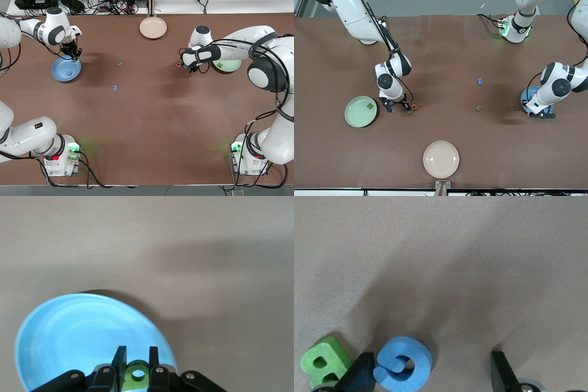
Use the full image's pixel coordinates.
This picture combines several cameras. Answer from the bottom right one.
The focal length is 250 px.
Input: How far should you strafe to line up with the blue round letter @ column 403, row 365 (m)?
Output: 0.015 left
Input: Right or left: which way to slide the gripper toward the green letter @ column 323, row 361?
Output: left
